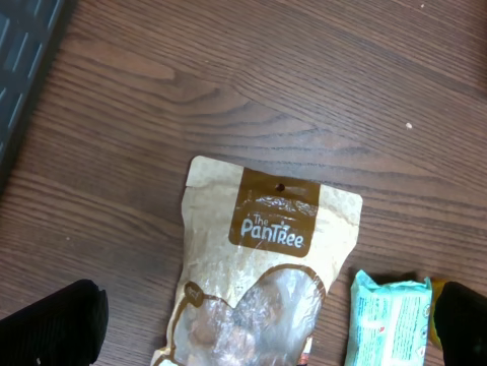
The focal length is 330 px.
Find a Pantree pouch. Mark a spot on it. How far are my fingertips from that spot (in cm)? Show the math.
Where the fingertips would meet: at (257, 300), depth ≈ 9.5 cm
Pantree pouch: at (272, 225), depth ≈ 27.0 cm
Ahead = object depth − fingertip depth = 27.0 − 9.5 = 17.5 cm
Right of the fingertips ≈ 1.0 cm
Down from the fingertips ≈ 0.0 cm
Total distance = √(ahead² + right² + down²) = √(17.5² + 1.0² + 0.0²) = 17.5 cm
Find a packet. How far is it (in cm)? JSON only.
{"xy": [392, 306], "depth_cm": 28.9}
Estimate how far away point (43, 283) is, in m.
0.279
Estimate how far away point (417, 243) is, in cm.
32.0
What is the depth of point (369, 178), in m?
0.309
